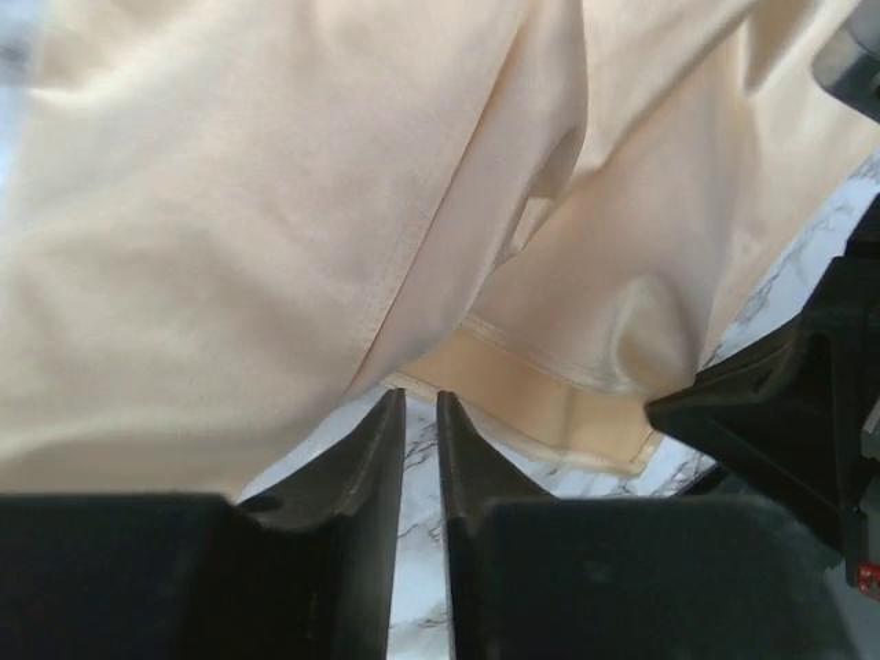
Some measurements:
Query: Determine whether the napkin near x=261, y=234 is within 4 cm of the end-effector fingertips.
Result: no
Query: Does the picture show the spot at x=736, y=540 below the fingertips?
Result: yes
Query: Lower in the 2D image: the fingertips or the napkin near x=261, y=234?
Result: the fingertips
